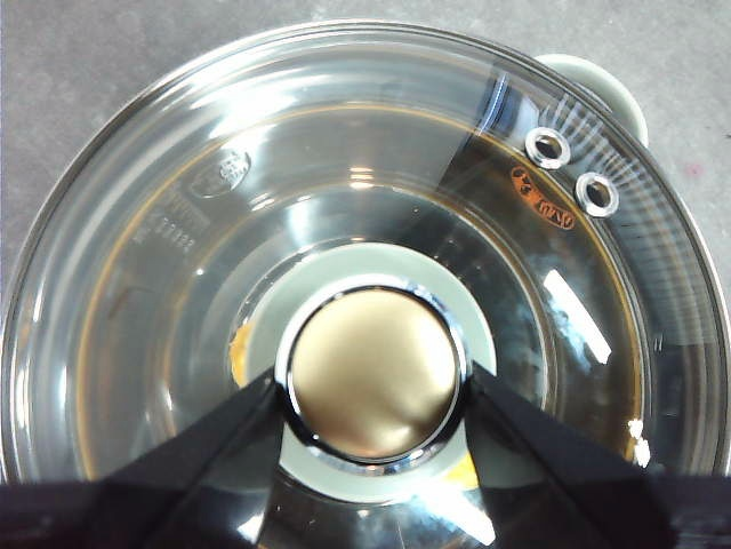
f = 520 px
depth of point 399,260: 13.3 centimeters
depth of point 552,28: 35.9 centimeters
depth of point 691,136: 35.2 centimeters
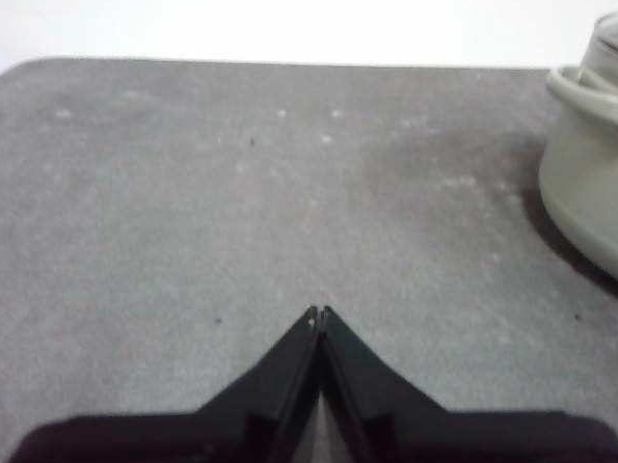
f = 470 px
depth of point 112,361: 24.9 centimeters
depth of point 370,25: 68.2 centimeters
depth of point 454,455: 5.2 centimeters
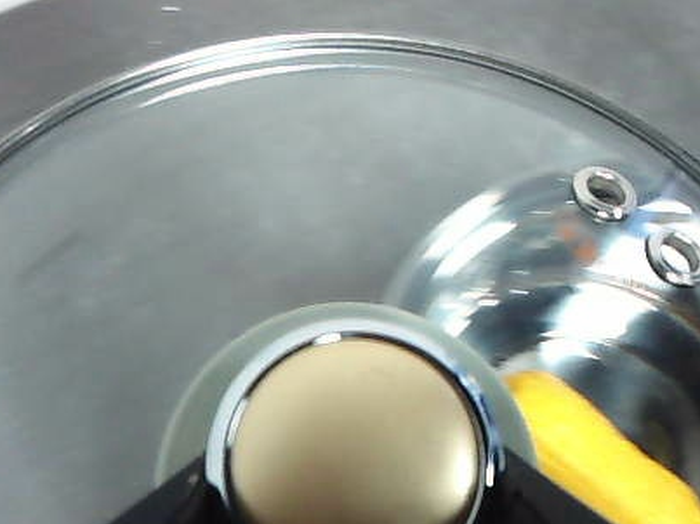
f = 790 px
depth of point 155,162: 46.2 centimeters
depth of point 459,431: 11.0 centimeters
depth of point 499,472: 11.6 centimeters
